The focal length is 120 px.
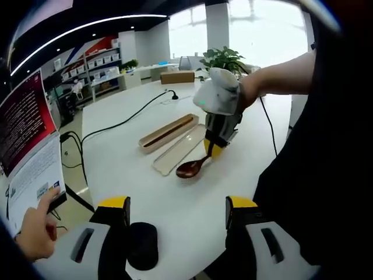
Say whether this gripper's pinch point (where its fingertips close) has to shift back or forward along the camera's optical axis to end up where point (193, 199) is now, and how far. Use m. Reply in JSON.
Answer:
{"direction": "forward", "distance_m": 0.112}

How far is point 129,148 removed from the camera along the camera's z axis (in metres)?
0.364

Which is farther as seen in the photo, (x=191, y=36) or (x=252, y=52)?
(x=191, y=36)

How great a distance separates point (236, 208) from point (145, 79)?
173.86 inches

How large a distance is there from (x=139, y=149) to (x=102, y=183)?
15.1cm

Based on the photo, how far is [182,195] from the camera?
0.244 meters

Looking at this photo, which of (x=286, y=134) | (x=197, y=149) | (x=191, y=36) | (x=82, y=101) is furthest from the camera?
(x=82, y=101)

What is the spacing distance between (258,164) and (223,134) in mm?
153

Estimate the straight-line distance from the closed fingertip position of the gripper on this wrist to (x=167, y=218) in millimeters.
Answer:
130

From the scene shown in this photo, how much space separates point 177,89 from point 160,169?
688mm

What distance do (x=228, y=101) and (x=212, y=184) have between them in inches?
7.07

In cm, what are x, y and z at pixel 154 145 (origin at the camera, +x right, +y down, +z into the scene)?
(-8.4, 1.3, 35.6)

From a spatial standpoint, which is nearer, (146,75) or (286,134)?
(286,134)

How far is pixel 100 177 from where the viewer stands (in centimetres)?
28.1

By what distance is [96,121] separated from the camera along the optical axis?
0.539m

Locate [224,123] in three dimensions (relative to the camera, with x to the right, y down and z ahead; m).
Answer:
(0.085, -0.036, 0.239)

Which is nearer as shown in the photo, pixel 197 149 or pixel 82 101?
pixel 197 149

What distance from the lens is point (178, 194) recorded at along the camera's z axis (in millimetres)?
246

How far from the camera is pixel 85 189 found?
950 millimetres

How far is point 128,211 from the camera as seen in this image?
0.090 metres

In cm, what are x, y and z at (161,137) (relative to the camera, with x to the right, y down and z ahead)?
(-6.9, -1.3, 38.9)

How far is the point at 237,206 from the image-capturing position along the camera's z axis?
0.084 metres

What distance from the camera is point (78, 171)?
44.95 inches

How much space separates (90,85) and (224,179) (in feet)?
15.522

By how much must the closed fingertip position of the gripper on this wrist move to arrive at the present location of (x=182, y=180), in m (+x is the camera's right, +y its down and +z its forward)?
(0.001, 0.038, 0.151)

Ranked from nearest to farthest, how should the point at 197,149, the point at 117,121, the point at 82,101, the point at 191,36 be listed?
the point at 197,149 → the point at 117,121 → the point at 191,36 → the point at 82,101

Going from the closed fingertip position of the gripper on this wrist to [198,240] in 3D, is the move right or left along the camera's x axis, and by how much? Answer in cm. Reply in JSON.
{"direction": "right", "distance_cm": 3.1}
